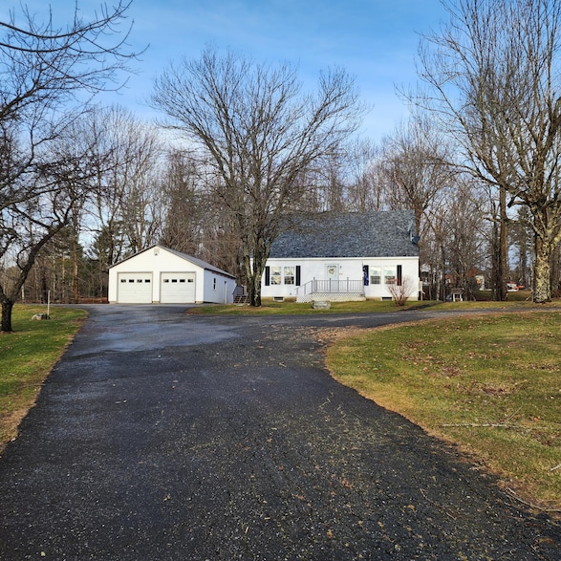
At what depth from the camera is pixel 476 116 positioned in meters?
18.4

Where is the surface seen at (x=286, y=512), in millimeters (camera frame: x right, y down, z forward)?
(40, 1571, 2817)

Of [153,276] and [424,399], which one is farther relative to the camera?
[153,276]

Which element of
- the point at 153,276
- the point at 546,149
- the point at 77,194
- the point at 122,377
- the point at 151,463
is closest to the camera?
the point at 151,463

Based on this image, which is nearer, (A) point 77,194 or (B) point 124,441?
(B) point 124,441

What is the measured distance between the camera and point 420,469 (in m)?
3.50

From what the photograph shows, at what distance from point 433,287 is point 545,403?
37.4 meters

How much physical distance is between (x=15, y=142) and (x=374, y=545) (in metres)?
9.46

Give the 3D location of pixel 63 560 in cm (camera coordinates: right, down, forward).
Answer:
(-122, 158, 238)

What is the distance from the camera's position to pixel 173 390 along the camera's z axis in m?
6.03

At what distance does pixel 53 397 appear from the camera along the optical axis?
232 inches

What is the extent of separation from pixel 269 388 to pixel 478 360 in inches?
153

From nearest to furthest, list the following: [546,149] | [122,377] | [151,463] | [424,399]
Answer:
[151,463] → [424,399] → [122,377] → [546,149]

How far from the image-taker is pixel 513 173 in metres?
18.1

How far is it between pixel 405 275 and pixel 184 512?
25299mm

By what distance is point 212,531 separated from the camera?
2.61 metres

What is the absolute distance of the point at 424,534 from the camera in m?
2.55

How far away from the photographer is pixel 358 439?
13.7 ft

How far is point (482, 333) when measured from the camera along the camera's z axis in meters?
9.72

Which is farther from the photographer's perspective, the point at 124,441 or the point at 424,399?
the point at 424,399

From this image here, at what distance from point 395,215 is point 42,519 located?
29438mm

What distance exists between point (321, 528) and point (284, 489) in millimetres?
559

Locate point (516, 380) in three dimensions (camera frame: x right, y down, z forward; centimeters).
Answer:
(345, 147, 604)
